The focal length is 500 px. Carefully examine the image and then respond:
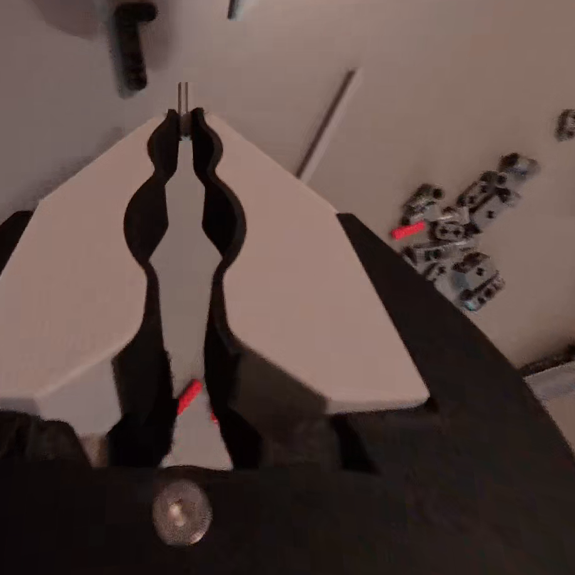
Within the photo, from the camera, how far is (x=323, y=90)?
0.683ft

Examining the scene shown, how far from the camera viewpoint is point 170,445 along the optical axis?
0.761ft

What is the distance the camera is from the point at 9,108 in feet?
0.516

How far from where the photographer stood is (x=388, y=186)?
237mm

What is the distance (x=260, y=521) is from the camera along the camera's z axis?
0.056m

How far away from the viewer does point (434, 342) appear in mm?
80

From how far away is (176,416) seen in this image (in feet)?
0.750

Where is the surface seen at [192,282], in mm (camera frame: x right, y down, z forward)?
(-40, -3, 212)

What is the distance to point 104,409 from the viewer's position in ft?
0.238

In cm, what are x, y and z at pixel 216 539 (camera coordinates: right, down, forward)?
(-0.8, 2.3, 5.5)

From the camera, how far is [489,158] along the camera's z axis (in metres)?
0.256
